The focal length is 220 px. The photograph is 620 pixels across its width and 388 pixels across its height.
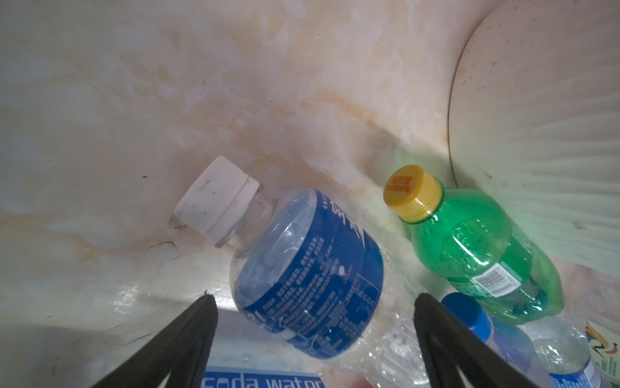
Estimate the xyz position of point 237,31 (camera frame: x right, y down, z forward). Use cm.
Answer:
(-4.3, -8.1, 12.3)

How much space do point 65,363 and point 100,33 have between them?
0.149 meters

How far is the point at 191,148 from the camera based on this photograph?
0.119 meters

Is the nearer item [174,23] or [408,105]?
[174,23]

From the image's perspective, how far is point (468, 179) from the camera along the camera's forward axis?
180mm

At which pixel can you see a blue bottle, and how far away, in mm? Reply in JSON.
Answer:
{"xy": [308, 268], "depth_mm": 81}

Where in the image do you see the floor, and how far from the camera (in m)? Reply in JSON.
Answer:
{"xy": [235, 100], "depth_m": 0.125}

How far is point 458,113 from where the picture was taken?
0.578ft

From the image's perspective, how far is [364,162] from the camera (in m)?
0.159

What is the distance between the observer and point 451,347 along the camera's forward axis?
0.241 ft

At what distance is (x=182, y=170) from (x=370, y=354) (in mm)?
128

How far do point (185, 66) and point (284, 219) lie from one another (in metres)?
0.094

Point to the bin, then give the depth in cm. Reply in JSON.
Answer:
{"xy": [537, 134], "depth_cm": 13.0}

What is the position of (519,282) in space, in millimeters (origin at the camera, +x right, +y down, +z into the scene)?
(129, 57, 136)

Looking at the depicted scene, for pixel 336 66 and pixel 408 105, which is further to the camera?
pixel 408 105

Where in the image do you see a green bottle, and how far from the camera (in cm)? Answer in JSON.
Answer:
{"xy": [476, 248], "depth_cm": 12.7}

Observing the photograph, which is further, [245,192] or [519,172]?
[519,172]

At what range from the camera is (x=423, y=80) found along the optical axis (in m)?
0.174

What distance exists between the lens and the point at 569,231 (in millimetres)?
137

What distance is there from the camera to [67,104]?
100 mm

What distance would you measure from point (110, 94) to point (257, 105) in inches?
2.76
